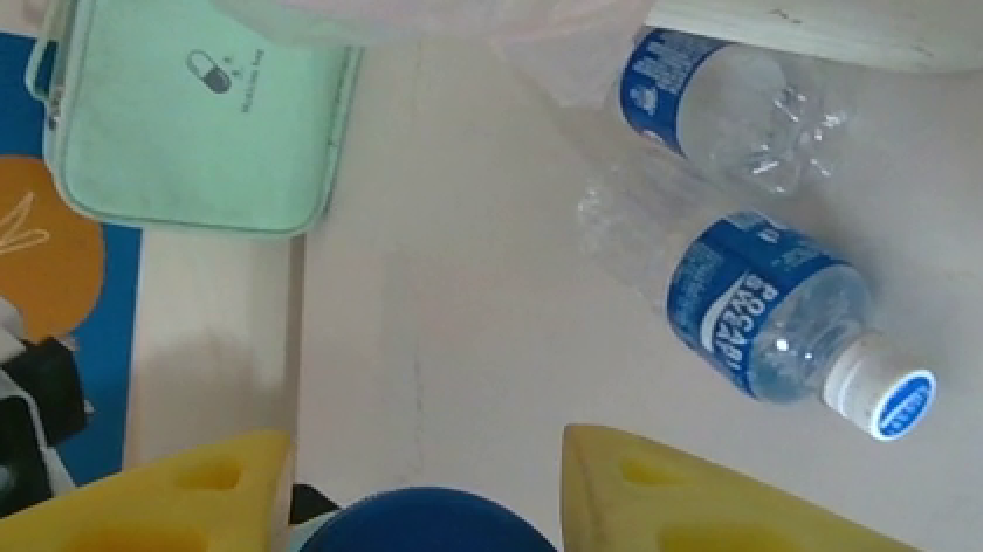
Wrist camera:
> Imagine walking toward the camera from a point far beyond both objects along its line of sight. Which would you reach first, the white cap at <876, 384> or the mint-green pouch?
the mint-green pouch
> If the bottle at <752, 295> were packed so it is in the same image column as the mint-green pouch, would that mean pushing it left?
yes
> Is more or less of the bottle at <752, 295> found on the photo's right half than on its left half?
more
> To help someone find the mint-green pouch, should I tell them to look left of the white cap at <876, 384> in the image?
yes
> Is the pixel column number of the white cap at <876, 384> higher than that of the image's centre column?
yes
> Is the arm more likely to bump nearby things while moving the white cap at <876, 384> than while moving the bottle at <752, 295>?
no
